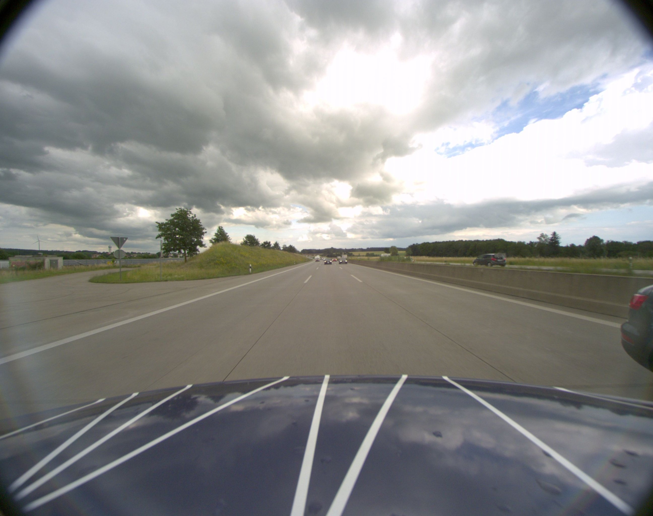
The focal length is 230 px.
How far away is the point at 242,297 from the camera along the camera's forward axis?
1013 centimetres

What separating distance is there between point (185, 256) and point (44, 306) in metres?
33.0

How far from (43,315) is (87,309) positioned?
1.03 metres

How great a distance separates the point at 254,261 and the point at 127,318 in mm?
35423

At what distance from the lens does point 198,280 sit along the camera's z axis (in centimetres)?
1939

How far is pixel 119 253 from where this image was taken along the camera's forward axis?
19.2 meters

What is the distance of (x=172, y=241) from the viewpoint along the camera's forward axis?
37.1 metres

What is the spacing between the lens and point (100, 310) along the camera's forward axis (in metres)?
8.32

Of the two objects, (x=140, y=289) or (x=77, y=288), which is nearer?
(x=140, y=289)

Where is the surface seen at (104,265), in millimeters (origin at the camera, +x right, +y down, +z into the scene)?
(-43410, 1000, 44639)

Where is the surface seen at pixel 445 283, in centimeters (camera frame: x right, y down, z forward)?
(649, 124, 1264)

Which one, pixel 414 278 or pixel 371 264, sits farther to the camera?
pixel 371 264

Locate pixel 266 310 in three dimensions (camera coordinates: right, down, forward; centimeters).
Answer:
(-200, 164, 751)

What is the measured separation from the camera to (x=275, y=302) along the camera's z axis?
877 centimetres

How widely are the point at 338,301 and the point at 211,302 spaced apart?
5.20 meters

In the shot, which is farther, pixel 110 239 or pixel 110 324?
pixel 110 239

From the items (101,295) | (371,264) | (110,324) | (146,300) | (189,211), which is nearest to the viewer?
(110,324)

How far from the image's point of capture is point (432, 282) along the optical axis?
44.6 ft

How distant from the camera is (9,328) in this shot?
619 cm

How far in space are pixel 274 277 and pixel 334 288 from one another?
1013 cm

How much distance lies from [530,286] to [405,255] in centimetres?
2177

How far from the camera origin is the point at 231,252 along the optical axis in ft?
117

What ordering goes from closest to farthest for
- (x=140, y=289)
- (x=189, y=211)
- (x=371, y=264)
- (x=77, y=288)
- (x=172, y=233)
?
(x=140, y=289)
(x=77, y=288)
(x=371, y=264)
(x=172, y=233)
(x=189, y=211)
